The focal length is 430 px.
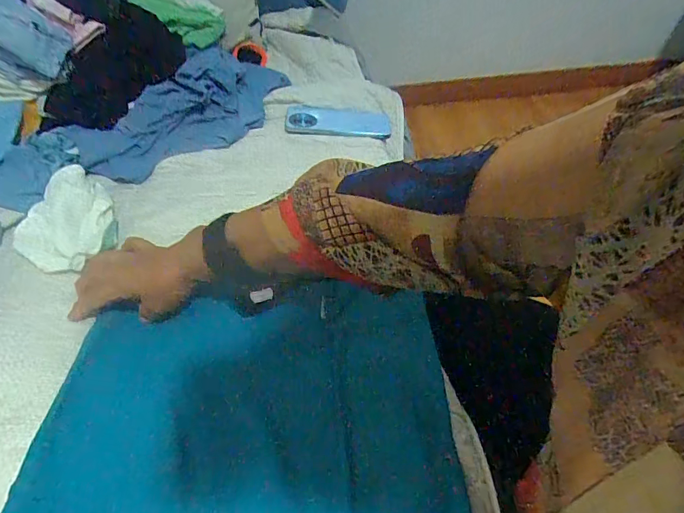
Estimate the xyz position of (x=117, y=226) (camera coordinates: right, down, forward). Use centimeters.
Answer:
(-28.3, -3.8, 53.9)

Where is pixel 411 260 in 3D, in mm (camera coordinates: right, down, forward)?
(49, 2, 301)

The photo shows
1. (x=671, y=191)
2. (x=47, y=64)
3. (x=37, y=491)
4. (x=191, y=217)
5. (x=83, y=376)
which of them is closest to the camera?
(x=671, y=191)

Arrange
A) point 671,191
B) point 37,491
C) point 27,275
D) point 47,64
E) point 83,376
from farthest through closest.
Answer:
point 47,64 > point 27,275 > point 83,376 > point 37,491 > point 671,191

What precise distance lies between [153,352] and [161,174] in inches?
12.70

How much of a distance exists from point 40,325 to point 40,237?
0.128m

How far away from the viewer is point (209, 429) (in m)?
0.377

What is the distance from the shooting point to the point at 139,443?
35.8 cm

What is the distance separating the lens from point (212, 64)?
27.29 inches

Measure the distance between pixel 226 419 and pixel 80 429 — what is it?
0.116 m

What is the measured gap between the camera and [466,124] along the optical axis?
72.8cm

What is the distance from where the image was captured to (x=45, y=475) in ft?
1.077

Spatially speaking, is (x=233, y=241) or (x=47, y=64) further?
(x=47, y=64)

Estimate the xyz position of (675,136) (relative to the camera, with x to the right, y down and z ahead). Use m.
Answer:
(0.145, -0.052, 0.186)

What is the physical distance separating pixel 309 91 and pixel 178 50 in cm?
22.3

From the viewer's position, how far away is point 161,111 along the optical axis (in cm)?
64.6

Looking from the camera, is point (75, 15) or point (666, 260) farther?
point (75, 15)

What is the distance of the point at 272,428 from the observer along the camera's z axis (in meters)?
0.387

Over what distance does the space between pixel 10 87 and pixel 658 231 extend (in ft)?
2.721

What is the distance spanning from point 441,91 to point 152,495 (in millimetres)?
626

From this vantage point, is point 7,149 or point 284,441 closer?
point 284,441

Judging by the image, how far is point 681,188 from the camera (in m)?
0.187

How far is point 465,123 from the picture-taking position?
725 millimetres
